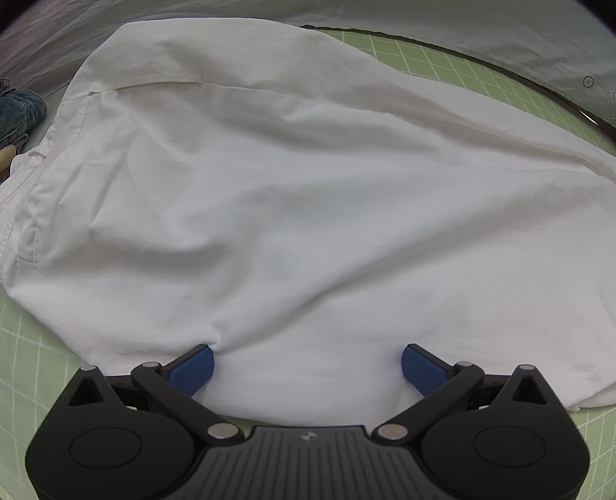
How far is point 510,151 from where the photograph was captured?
0.19 m

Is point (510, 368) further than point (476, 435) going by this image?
Yes

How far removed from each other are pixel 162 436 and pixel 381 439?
0.174ft

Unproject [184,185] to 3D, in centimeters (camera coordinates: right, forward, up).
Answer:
(-8.4, 17.6, 6.6)

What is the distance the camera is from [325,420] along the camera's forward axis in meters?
0.14

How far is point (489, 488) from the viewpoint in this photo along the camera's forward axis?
0.121ft

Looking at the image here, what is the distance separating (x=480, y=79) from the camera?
0.28 meters

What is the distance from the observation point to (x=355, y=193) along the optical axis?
159 mm

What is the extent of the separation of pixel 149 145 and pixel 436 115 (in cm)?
22.2

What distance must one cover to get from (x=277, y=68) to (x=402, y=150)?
4.37 inches

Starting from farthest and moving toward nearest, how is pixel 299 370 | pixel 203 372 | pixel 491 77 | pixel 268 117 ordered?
pixel 491 77 > pixel 268 117 > pixel 299 370 > pixel 203 372

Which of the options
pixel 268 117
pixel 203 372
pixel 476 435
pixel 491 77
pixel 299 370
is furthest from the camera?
pixel 491 77

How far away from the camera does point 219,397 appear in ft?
0.47

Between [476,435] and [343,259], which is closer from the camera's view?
[476,435]

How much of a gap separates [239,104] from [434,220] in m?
0.16

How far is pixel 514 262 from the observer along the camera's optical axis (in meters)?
0.17

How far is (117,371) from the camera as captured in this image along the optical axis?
133 mm

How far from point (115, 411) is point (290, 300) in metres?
0.10

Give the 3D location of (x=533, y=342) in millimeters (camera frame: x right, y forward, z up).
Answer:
(173, 165, -46)

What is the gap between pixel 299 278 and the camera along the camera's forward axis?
0.501 feet

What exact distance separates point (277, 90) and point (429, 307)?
0.590ft

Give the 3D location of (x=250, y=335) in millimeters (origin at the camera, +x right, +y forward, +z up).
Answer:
(-31, 150, -29)
